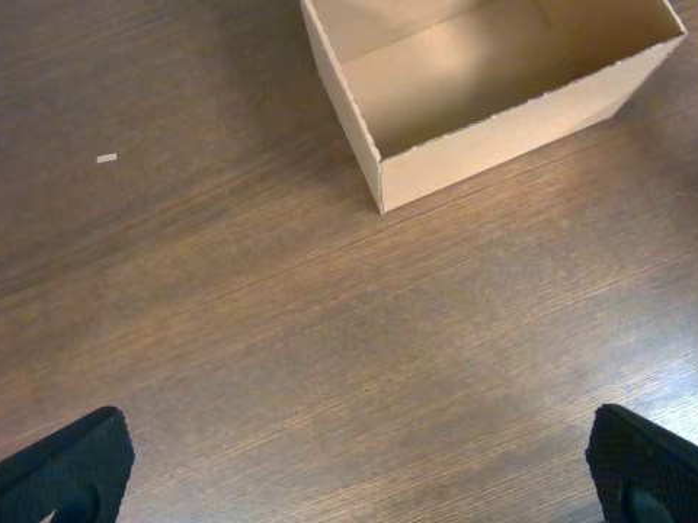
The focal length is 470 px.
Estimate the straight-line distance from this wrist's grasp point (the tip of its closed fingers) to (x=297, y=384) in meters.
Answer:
0.262

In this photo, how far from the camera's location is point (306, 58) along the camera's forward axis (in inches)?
15.38

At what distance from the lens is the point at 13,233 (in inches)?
15.33

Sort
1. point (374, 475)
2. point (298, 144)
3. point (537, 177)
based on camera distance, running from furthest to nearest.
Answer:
point (298, 144), point (537, 177), point (374, 475)

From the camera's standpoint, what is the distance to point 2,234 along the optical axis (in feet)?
1.280

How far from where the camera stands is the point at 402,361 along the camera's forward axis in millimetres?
343

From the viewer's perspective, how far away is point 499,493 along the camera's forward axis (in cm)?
32.2

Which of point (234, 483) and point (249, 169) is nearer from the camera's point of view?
point (234, 483)

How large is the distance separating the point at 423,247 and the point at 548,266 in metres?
0.093

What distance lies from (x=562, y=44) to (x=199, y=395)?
39.3 cm

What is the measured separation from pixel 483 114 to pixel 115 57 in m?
0.313

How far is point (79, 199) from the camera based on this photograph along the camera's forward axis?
1.276ft

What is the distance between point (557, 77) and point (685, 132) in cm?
10.6

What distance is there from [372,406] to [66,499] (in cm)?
27.8

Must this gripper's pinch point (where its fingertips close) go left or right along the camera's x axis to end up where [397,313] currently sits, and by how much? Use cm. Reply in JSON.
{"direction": "right", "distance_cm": 3.4}

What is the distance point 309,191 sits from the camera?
1.219 ft

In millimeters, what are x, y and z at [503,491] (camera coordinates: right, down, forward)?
(108, 160, 322)

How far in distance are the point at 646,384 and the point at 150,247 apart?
15.08 inches

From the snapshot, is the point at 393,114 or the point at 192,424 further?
the point at 393,114

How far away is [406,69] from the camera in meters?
0.380

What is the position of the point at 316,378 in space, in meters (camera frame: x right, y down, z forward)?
(-0.024, 0.086, 0.347)

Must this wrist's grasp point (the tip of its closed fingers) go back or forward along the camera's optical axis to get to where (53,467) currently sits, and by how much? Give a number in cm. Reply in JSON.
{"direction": "back", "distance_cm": 2.2}

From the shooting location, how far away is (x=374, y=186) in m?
0.322

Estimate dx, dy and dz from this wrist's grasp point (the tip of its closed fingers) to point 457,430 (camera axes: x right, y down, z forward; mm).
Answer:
(74, 86, 237)

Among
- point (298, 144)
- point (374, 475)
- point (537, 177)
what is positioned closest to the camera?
point (374, 475)

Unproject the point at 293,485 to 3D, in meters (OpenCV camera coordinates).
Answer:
(-0.040, 0.160, 0.336)

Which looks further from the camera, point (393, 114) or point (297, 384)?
point (393, 114)
